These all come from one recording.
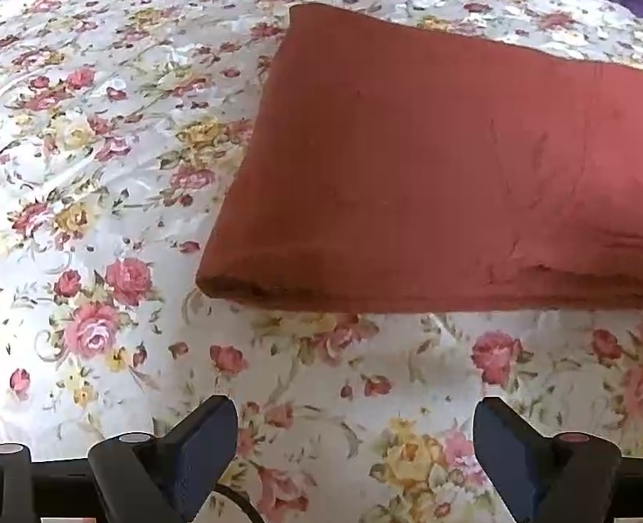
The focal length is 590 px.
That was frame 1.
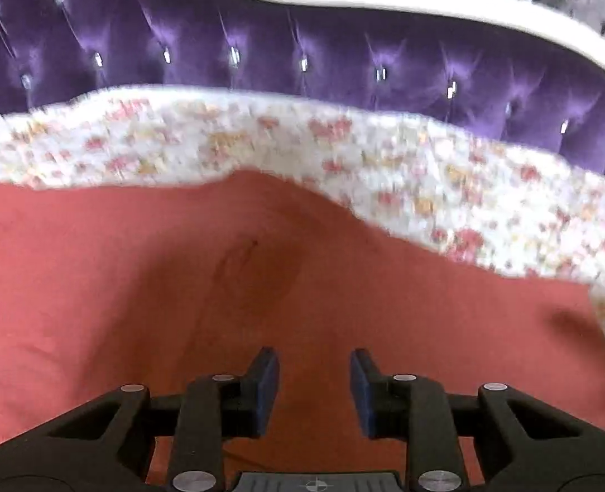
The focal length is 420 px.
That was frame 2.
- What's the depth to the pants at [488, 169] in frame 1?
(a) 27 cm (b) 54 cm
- (a) 27 cm
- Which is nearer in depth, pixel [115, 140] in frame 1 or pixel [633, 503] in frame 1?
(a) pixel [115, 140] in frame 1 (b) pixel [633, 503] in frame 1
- (b) pixel [633, 503] in frame 1
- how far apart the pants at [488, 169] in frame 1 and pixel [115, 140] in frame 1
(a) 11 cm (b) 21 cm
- (b) 21 cm
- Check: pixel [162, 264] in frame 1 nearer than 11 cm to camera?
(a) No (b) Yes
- (a) No
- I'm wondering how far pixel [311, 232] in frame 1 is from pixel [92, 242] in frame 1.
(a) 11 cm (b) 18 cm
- (a) 11 cm
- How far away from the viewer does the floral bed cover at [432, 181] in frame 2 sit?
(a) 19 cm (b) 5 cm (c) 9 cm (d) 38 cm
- (d) 38 cm
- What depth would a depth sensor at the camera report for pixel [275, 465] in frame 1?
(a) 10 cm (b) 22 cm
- (b) 22 cm
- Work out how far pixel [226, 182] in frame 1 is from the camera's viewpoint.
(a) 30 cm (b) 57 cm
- (a) 30 cm
